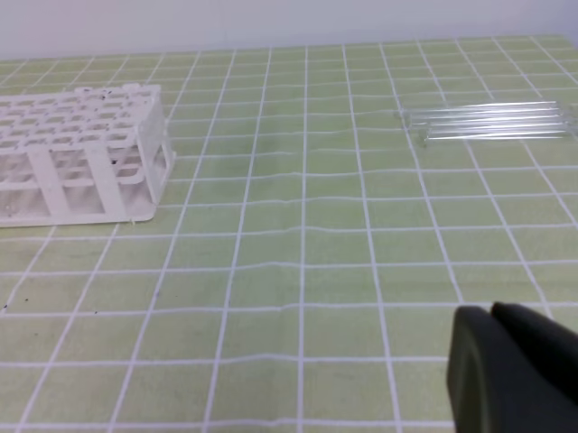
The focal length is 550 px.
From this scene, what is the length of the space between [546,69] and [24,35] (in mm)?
668

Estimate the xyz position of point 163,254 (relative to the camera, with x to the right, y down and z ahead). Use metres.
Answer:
(-0.082, 0.016, 0.389)

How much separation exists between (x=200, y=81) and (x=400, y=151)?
11.17 inches

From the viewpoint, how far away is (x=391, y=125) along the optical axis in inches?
20.89

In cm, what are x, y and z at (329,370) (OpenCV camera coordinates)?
(2.7, 7.5, 29.6)

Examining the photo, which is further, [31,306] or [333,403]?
[31,306]

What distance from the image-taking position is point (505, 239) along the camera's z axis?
14.86 inches

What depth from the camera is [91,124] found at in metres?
0.41

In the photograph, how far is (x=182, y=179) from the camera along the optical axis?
0.47 metres

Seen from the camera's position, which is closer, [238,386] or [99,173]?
[238,386]

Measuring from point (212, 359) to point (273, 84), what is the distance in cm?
41.0

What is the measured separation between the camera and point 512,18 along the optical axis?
2.389ft

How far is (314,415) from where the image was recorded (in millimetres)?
274

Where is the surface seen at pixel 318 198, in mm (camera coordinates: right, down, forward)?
(31, -26, 434)

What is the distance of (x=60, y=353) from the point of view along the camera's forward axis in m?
0.32

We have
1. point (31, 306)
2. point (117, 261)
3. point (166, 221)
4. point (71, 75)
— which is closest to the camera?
point (31, 306)

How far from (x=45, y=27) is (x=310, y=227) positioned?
0.56 m

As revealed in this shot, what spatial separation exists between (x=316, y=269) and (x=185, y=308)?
3.50 inches

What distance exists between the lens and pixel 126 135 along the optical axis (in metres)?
0.40

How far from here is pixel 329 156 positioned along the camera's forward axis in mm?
489

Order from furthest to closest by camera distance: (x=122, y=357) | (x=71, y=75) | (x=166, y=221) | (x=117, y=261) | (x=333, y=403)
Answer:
(x=71, y=75), (x=166, y=221), (x=117, y=261), (x=122, y=357), (x=333, y=403)

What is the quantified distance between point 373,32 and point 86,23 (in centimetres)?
38.6
